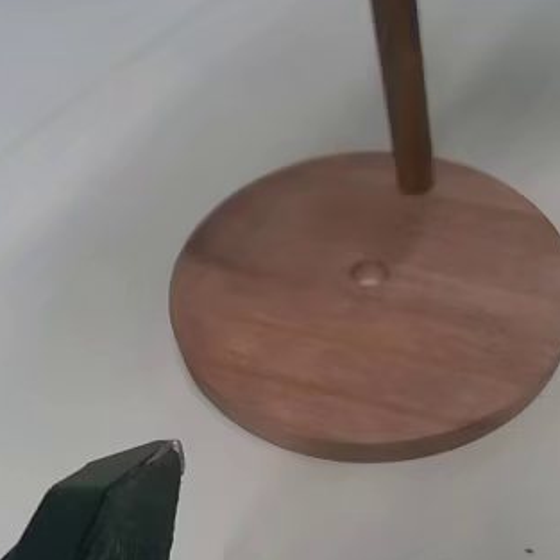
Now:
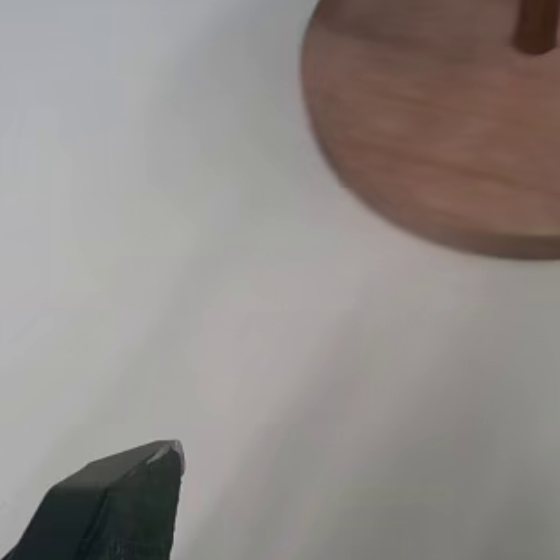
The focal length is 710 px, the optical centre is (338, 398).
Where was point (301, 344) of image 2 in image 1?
hidden
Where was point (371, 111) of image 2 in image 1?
[227, 334]
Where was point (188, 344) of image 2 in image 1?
hidden
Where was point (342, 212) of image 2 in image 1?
[203, 421]
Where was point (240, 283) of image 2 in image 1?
hidden
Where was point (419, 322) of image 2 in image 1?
[269, 524]
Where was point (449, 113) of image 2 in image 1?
[295, 335]
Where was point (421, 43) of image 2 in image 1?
[273, 275]
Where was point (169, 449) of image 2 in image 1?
on the gripper
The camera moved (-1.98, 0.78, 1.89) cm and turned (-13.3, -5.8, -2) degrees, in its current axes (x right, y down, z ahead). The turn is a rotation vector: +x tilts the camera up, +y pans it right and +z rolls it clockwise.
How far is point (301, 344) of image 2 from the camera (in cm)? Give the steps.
Match in image 1: hidden, so can't triangulate
Depth by eye ≈ 18.1 cm
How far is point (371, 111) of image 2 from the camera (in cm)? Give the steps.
Match in image 1: (227, 334)
Lens distortion: small
With the camera's turn undone = (227, 334) rotated by (13.3, 5.8, 2) degrees = (302, 160)
Shift in x = 302 − 371 = -69 px
Pixels from centre = 302 − 338 = -36 px
Depth = (focal length × move right − pixels from centre × move ahead) ÷ shift = (710 × (-1.98) − (-36) × 1.89) ÷ (-69) = (-1405.8 − (-68.04)) ÷ (-69) = -1337.76 ÷ (-69) = 19.4 cm
